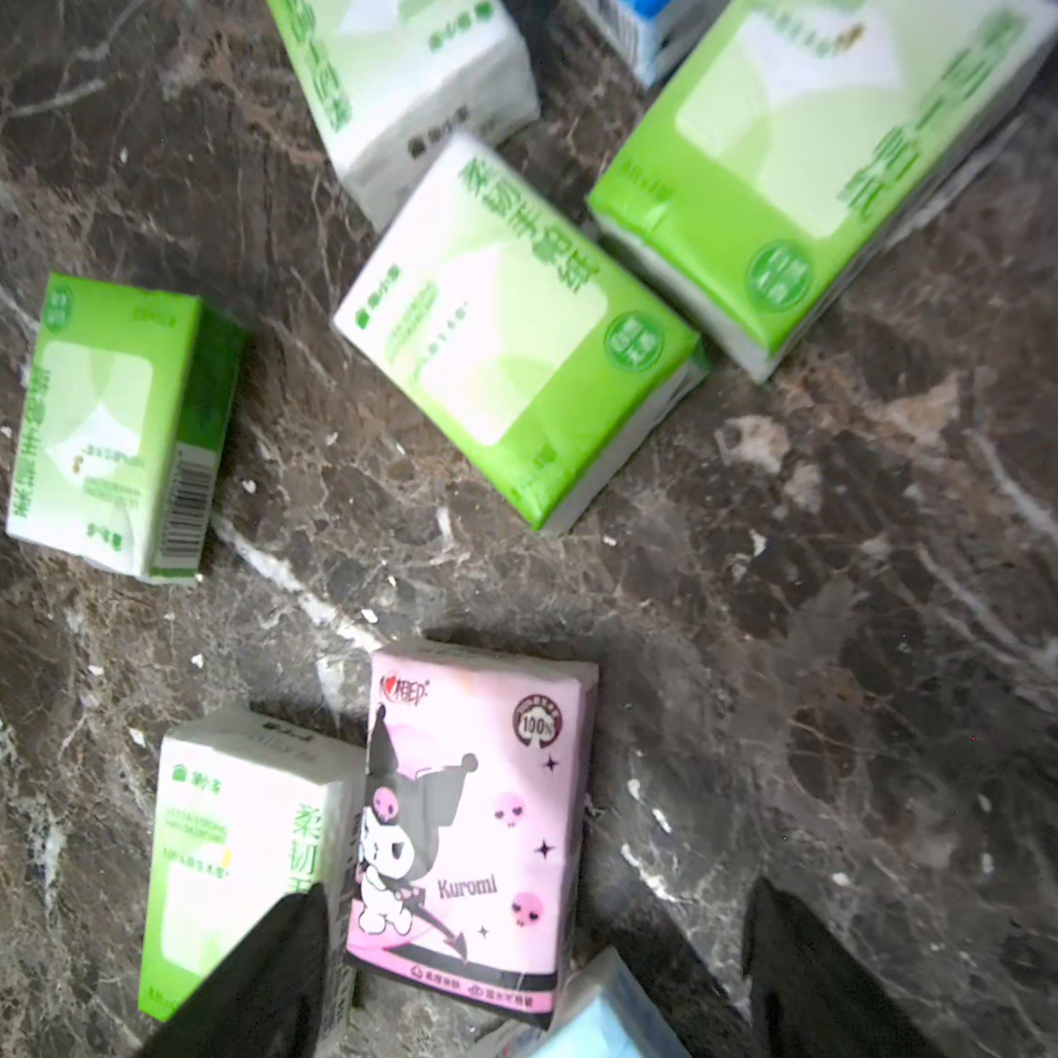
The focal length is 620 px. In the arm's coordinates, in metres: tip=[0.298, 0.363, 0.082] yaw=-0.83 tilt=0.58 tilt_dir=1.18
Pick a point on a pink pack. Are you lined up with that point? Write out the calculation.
Pink pack: pixel (466, 829)
Going straight down, the gripper lands at: (591, 808)
Offset right in the image ≈ -0.026 m
Offset up in the image ≈ -0.003 m
Image right, in the arm's axes = (cos(yaw), sin(yaw)) = (cos(-0.83), sin(-0.83)) = (0.675, -0.738)
Image up, in the arm's axes = (-sin(yaw), cos(yaw)) = (0.738, 0.675)
Move = offset right × image right + offset up × image up = -0.026 × (0.675, -0.738) + (-0.003) × (0.738, 0.675) = (-0.020, 0.017) m
Goal = tip + move = (0.298, 0.363) + (-0.020, 0.017) = (0.278, 0.380) m
Distance to move = √((-0.020)² + 0.017²) = 0.026 m
Lined up (within 0.02 m)? 0.026 ≥ 0.02, so no
